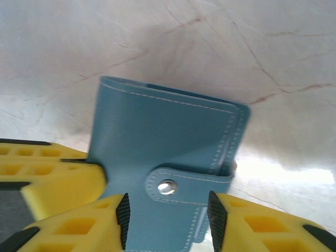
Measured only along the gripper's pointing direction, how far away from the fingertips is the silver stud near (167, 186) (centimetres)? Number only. 1.9
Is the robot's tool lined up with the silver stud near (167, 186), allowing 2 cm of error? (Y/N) Y
